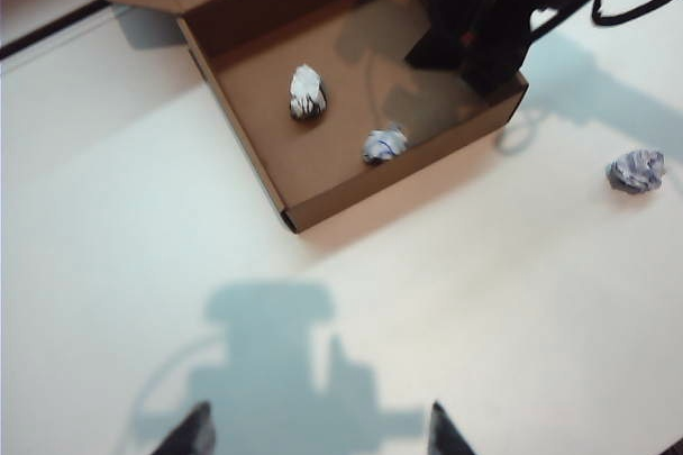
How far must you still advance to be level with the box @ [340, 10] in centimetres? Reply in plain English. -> The box @ [340, 10] is 43.8 centimeters ahead.
